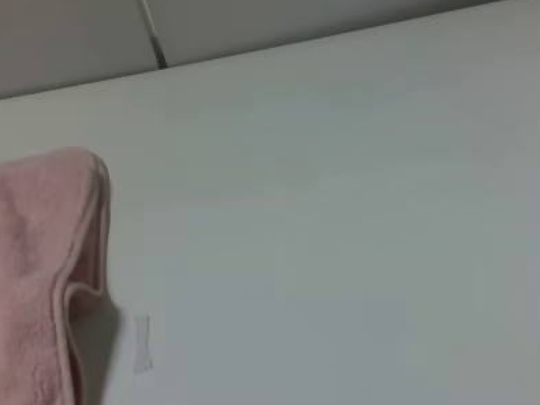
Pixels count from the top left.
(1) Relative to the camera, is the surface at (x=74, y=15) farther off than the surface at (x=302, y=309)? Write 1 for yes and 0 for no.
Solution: 1
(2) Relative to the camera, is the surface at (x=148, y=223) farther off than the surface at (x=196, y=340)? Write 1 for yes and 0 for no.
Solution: 1
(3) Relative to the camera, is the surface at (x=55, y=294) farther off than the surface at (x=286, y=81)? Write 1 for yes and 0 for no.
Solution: 0
